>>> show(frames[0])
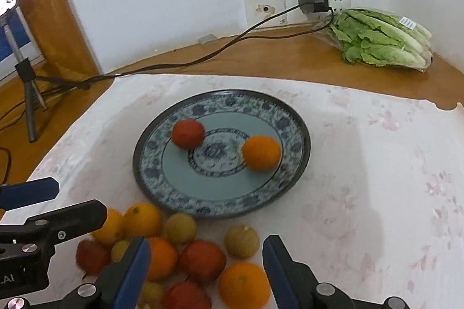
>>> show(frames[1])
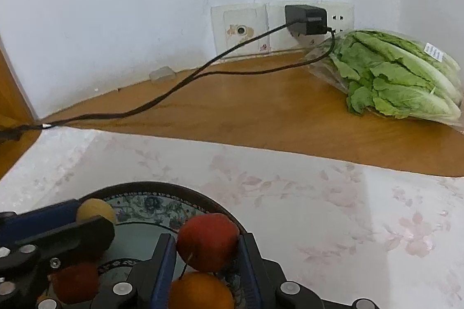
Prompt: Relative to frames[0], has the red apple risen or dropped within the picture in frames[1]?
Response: Dropped

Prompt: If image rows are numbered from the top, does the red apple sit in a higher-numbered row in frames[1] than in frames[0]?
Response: Yes

